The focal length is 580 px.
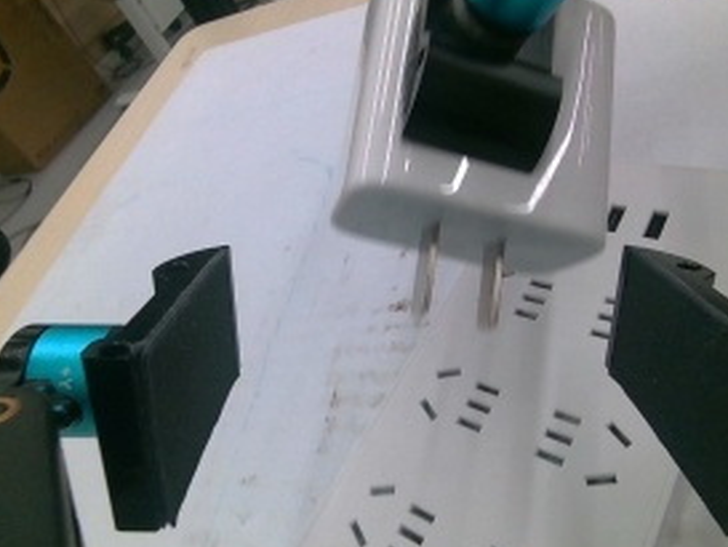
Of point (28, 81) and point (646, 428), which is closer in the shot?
point (646, 428)

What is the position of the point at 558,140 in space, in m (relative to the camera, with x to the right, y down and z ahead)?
(0.038, -0.026, 0.114)

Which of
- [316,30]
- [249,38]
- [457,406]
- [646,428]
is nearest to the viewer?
[646,428]

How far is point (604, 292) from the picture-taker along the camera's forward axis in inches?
7.30

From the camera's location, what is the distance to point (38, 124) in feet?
7.54

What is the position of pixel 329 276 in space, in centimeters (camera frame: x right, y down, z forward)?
(-1.7, 0.1, 28.2)

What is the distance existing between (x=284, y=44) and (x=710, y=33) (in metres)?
0.32

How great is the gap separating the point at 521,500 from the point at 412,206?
9.2cm

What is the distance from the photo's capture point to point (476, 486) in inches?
6.34

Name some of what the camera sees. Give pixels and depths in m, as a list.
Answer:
- white power strip [500,492]: 0.158 m

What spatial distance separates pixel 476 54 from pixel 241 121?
1.130 feet

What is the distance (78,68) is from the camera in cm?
245.8

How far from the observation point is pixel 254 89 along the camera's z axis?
448 millimetres

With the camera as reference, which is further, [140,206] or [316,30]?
[316,30]

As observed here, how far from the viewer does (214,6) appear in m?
1.36

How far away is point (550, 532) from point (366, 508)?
0.171 ft

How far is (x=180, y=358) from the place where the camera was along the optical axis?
0.08 meters

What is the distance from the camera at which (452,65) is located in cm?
10.2
